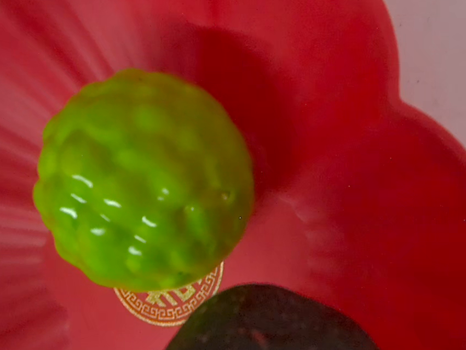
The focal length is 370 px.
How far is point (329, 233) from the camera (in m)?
0.15
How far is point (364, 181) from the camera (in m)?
0.14
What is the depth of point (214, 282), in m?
0.17
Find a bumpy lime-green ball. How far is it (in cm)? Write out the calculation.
Location: (143, 195)
Endpoints: (39, 163), (253, 200)
Apparent size = sqrt((253 - 39)**2 + (200 - 163)**2) = 217 px
Physical size ~ 7.1 cm
Distance from the camera = focal length * physical size / apparent size = 370 * 7.1 / 217 = 12.1 cm
